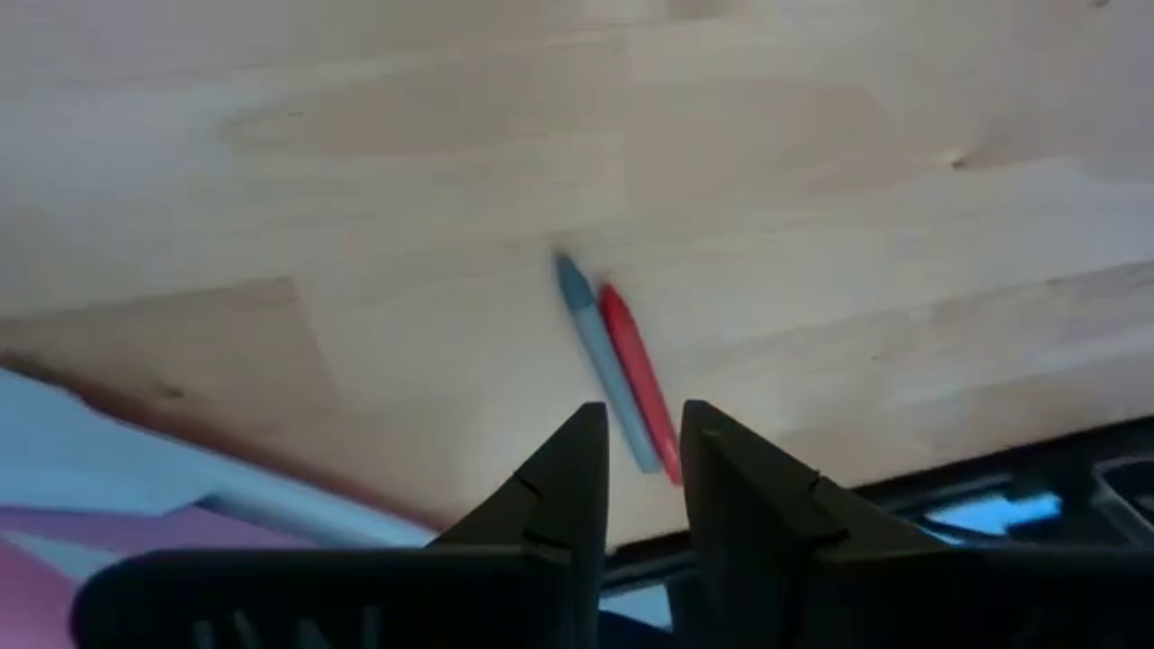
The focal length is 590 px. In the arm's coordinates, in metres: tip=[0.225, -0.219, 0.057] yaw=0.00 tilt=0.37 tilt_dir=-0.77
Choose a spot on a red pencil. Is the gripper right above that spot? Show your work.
Red pencil: pixel (615, 309)
Spot straight below the gripper: (555, 269)
Gap right in the picture ≈ 0.017 m
Gap up in the picture ≈ -0.013 m
Picture right, in the arm's axes = (cos(yaw), sin(yaw)) = (cos(0.00), sin(0.00)) = (1.000, 0.000)
Picture up, in the arm's axes = (-sin(yaw), cos(yaw)) = (0.000, 1.000)
Move = gap right × picture right + gap up × picture up = 0.017 × (1.000, 0.000) + (-0.013) × (0.000, 1.000) = (0.017, -0.013) m
New position = tip + move = (0.225, -0.219) + (0.017, -0.013) = (0.242, -0.232) m
Length of the move = √(0.017² + (-0.013)²) = 0.021 m
Lined up (within 0.02 m)? 0.021 ≥ 0.02, so no
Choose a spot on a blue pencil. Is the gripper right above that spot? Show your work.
Blue pencil: pixel (574, 285)
Spot straight below the gripper: (555, 269)
Gap right in the picture ≈ 0.005 m
Gap up in the picture ≈ -0.005 m
Picture right, in the arm's axes = (cos(yaw), sin(yaw)) = (cos(0.00), sin(0.00)) = (1.000, 0.000)
Picture up, in the arm's axes = (-sin(yaw), cos(yaw)) = (0.000, 1.000)
Move = gap right × picture right + gap up × picture up = 0.005 × (1.000, 0.000) + (-0.005) × (0.000, 1.000) = (0.005, -0.005) m
New position = tip + move = (0.225, -0.219) + (0.005, -0.005) = (0.230, -0.224) m
Length of the move = √(0.005² + (-0.005)²) = 0.007 m
Lined up (within 0.02 m)? 0.007 < 0.02, so yes
